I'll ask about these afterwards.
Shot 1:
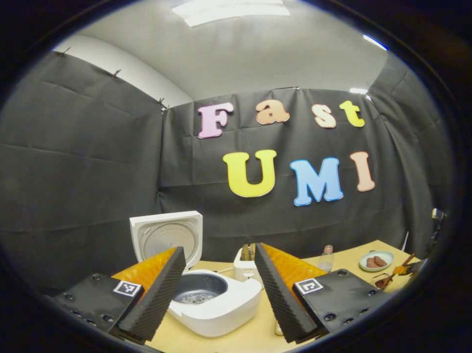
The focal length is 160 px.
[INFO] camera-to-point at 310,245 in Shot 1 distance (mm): 865
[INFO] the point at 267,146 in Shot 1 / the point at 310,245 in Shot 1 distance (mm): 806
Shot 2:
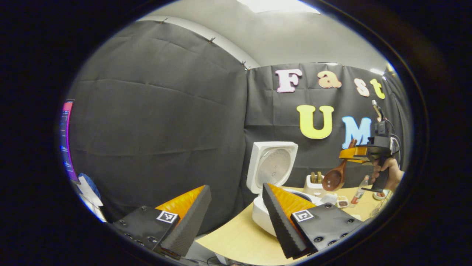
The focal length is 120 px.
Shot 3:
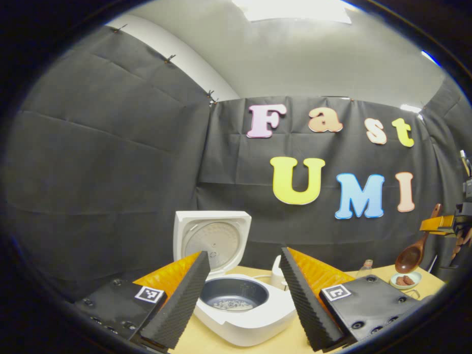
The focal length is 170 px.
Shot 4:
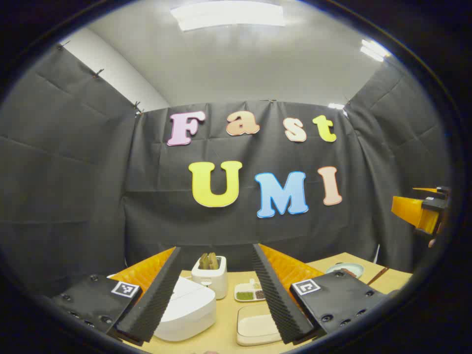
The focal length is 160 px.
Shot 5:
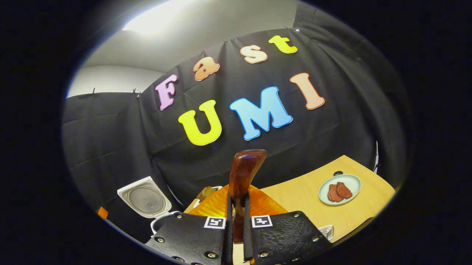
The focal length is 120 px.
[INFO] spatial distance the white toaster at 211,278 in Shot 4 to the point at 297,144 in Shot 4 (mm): 1077
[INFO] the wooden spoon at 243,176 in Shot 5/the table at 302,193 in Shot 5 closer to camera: wooden spoon
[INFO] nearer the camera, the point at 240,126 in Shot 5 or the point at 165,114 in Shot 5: point at 240,126 in Shot 5
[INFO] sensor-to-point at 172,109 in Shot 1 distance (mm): 1348
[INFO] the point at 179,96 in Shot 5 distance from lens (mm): 850
